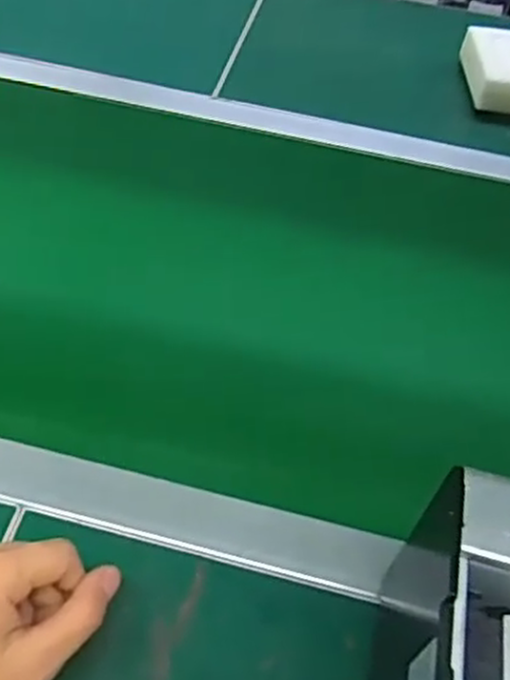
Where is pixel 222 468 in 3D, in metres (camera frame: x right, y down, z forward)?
(-0.044, 0.167, 0.994)

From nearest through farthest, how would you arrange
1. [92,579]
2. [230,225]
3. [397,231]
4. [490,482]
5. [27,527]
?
1. [490,482]
2. [92,579]
3. [27,527]
4. [397,231]
5. [230,225]

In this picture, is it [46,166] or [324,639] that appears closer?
[324,639]

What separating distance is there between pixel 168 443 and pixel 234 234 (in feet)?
0.991

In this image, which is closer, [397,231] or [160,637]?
[160,637]

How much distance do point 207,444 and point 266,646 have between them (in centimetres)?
59.4

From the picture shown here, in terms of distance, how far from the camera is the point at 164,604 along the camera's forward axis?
0.423 meters

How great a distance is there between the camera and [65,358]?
1064mm

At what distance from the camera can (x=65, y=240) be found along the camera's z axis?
1.034 meters

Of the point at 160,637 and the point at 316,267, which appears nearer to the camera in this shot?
the point at 160,637

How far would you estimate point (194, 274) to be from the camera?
3.280 ft

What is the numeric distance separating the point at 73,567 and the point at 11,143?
0.757 meters

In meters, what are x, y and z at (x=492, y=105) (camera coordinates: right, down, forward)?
(0.260, -0.258, 0.812)

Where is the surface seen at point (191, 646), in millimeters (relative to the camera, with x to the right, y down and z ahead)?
(-34, 161, 409)

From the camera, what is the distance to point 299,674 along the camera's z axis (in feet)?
1.325

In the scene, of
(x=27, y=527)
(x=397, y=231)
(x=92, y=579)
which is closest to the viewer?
(x=92, y=579)

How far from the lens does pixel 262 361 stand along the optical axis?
0.964 meters

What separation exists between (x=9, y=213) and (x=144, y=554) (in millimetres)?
719

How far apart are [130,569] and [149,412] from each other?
0.612m

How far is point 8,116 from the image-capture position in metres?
0.982

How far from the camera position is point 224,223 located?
38.21 inches

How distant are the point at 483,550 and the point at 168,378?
0.753 metres

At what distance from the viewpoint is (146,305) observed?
102.6cm
